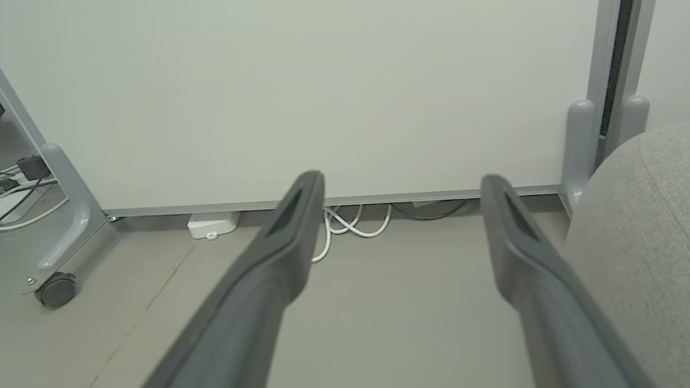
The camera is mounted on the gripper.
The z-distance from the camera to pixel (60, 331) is 75.4 centimetres.
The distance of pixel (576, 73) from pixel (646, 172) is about 31.7 centimetres.
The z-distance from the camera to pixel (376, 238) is 76.5 centimetres.
